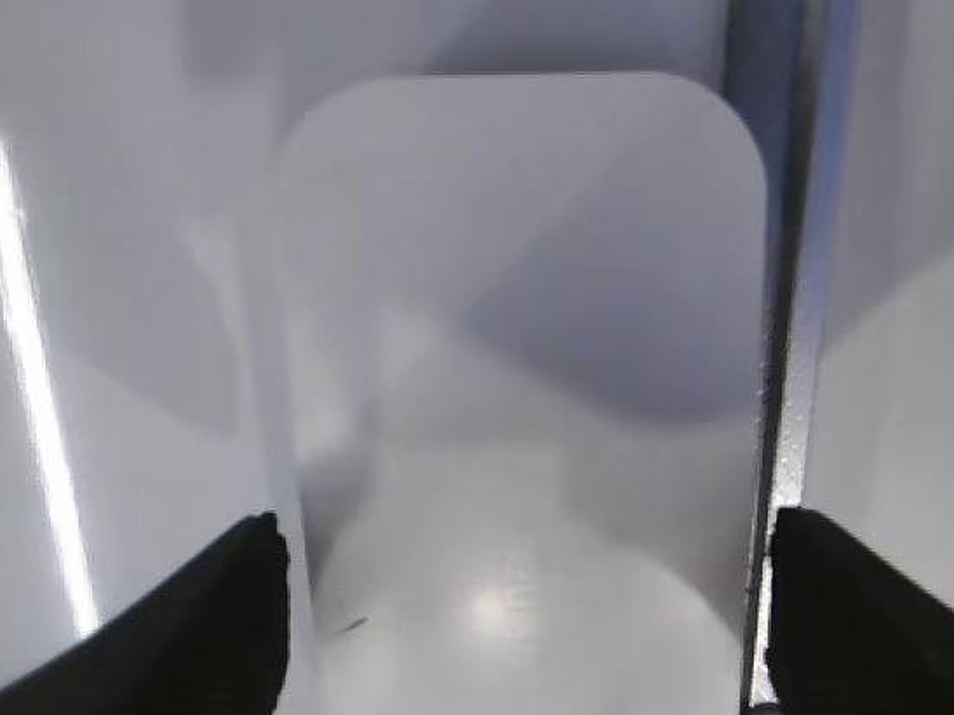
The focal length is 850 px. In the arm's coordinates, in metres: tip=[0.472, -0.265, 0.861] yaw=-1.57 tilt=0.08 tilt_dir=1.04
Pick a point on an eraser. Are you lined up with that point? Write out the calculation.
Eraser: at (519, 437)
Going straight down, the gripper lands at: (524, 550)
Offset right in the image ≈ -0.001 m
Offset up in the image ≈ 0.017 m
Image right, in the arm's axes = (cos(yaw), sin(yaw)) = (cos(-1.57), sin(-1.57)) = (0.001, -1.000)
Image up, in the arm's axes = (-sin(yaw), cos(yaw)) = (1.000, 0.001)
Move = offset right × image right + offset up × image up = -0.001 × (0.001, -1.000) + 0.017 × (1.000, 0.001) = (0.017, 0.001) m
Goal = tip + move = (0.472, -0.265) + (0.017, 0.001) = (0.489, -0.264) m
Length of the move = √(0.017² + 0.001²) = 0.017 m
Lined up (within 0.02 m)? 0.017 < 0.02, so yes
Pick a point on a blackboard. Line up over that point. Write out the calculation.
Blackboard: at (528, 400)
Going straight down, the gripper lands at: (524, 550)
Offset right in the image ≈ 0.000 m
Offset up in the image ≈ 0.023 m
Image right, in the arm's axes = (cos(yaw), sin(yaw)) = (cos(-1.57), sin(-1.57)) = (0.001, -1.000)
Image up, in the arm's axes = (-sin(yaw), cos(yaw)) = (1.000, 0.001)
Move = offset right × image right + offset up × image up = 0.000 × (0.001, -1.000) + 0.023 × (1.000, 0.001) = (0.023, 0.000) m
Goal = tip + move = (0.472, -0.265) + (0.023, 0.000) = (0.495, -0.265) m
Length of the move = √(0.023² + 0.000²) = 0.023 m
Already lined up (within 0.02 m)? 0.023 ≥ 0.02, so no
